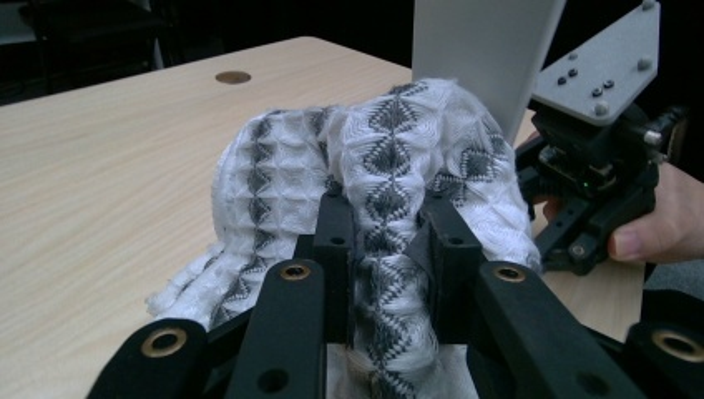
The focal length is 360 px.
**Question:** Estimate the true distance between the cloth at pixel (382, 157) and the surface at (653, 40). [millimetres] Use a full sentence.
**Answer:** The real-world distance between the cloth at pixel (382, 157) and the surface at (653, 40) is approximately 178 millimetres.

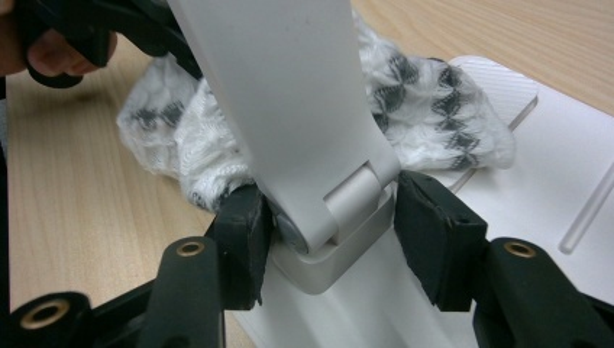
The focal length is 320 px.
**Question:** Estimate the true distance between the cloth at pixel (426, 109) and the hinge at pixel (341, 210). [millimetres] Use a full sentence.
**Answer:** The real-world distance between the cloth at pixel (426, 109) and the hinge at pixel (341, 210) is approximately 60 millimetres.

